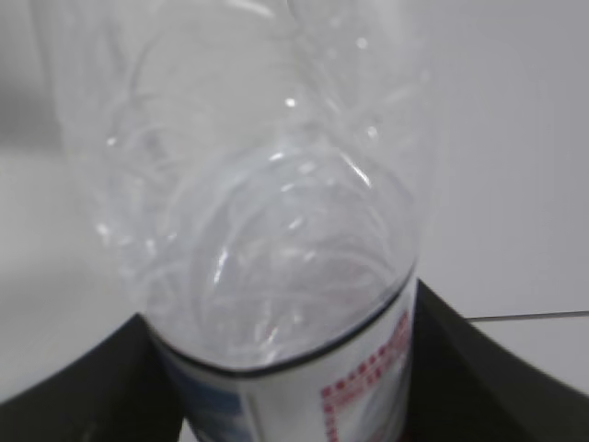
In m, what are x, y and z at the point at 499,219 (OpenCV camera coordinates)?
(0.145, 0.011, 0.325)

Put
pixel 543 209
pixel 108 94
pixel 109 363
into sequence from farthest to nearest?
1. pixel 543 209
2. pixel 108 94
3. pixel 109 363

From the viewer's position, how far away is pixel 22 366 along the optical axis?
7.52 inches

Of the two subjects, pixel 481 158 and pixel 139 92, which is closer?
pixel 139 92

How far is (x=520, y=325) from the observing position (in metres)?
0.32

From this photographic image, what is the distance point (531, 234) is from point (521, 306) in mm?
52

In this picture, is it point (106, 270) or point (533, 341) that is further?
point (533, 341)

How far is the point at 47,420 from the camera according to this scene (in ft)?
0.21

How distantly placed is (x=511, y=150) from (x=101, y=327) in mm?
281

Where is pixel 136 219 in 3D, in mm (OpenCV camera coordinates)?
(-86, 8, 244)

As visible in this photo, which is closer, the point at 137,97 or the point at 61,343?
the point at 61,343

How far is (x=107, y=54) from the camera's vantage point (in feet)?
0.83

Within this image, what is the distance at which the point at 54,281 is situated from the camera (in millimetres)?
207

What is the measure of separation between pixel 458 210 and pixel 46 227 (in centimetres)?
27.1

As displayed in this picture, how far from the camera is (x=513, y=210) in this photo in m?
0.32

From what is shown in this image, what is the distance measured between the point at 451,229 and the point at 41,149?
27.5 cm

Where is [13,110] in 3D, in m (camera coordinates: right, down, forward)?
(-0.129, -0.043, 0.207)

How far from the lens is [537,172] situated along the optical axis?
31.0 centimetres

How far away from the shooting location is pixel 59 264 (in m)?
0.21

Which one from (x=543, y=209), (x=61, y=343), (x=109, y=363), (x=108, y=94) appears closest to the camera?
(x=109, y=363)

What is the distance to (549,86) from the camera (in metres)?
0.30

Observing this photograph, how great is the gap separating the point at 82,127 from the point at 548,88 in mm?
290

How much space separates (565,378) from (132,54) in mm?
347
